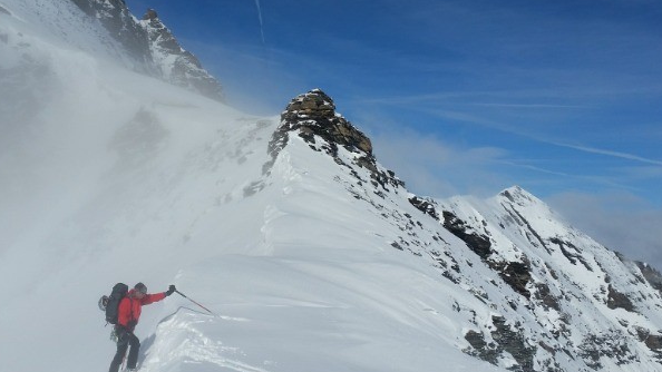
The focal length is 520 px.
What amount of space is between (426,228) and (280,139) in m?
10.2

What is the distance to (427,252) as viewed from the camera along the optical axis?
976 inches

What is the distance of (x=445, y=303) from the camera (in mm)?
17727

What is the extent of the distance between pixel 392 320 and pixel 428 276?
438cm

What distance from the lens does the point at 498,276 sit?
119 ft

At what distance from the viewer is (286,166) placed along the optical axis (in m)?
27.7

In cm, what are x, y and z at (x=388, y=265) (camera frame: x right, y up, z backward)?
(197, -276, -1878)

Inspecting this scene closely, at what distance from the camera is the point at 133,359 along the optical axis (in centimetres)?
962

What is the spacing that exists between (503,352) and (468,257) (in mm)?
13511

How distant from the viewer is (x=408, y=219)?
28703 mm

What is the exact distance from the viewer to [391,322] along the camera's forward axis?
14.7m

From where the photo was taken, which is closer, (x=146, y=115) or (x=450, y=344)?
(x=450, y=344)

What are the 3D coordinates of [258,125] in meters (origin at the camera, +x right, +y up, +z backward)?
(-5.81, 4.84, -40.56)

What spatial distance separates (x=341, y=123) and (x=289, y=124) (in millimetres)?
3634

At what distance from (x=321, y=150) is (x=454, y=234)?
13.6 metres

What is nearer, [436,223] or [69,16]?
[436,223]

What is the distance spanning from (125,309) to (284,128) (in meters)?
24.4

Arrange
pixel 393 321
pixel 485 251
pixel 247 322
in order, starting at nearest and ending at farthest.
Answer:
pixel 247 322, pixel 393 321, pixel 485 251

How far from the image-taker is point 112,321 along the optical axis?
967cm

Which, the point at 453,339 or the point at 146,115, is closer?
the point at 453,339

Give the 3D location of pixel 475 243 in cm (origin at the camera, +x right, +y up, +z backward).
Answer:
(1079, -423, -4102)

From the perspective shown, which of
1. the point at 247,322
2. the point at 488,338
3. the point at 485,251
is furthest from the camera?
the point at 485,251

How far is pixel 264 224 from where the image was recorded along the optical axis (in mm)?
21576
